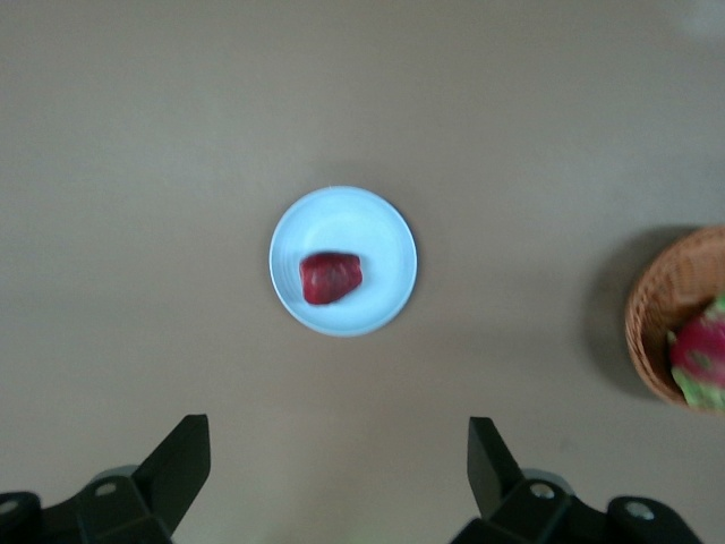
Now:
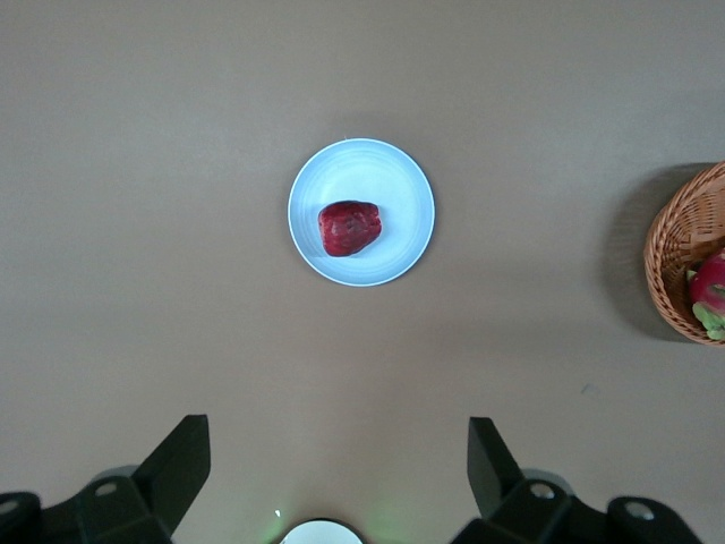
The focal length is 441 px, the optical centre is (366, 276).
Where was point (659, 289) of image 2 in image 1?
[639, 352]
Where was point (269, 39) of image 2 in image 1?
[257, 84]
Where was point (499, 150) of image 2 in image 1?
[484, 204]
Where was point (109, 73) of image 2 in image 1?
[94, 109]
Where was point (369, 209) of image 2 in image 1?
[351, 260]
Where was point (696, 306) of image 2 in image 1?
[675, 370]
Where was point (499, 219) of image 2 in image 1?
[481, 272]
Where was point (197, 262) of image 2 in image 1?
[175, 302]
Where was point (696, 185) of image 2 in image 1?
[678, 248]
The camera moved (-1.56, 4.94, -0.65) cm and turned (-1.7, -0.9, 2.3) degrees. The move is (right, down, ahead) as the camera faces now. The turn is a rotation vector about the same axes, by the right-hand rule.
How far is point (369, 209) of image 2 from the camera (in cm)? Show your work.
Match in image 1: (351, 260)
Lens distortion: small
Corrected for the turn = (351, 260) rotated by (1.7, 0.9, -2.3) degrees = (357, 247)
Parallax in y = 247 - 209 = 38 px
Pixels from centre = 247 - 276 = -29 px
Depth = (focal length × move down - pixels from centre × move ahead) / parallax = (441 × 4.94 - (-29) × (-0.65)) / 38 = (2178.54 - 18.85) / 38 = 2159.69 / 38 = 56.8 cm
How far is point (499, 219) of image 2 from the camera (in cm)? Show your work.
Match in image 1: (481, 272)
Lens distortion: small
Corrected for the turn = (481, 272) rotated by (1.7, 0.9, -2.3) degrees = (488, 254)
Parallax in y = 254 - 219 = 35 px
Pixels from centre = 254 - 276 = -22 px
Depth = (focal length × move down - pixels from centre × move ahead) / parallax = (441 × 4.94 - (-22) × (-0.65)) / 35 = (2178.54 - 14.3) / 35 = 2164.24 / 35 = 61.8 cm
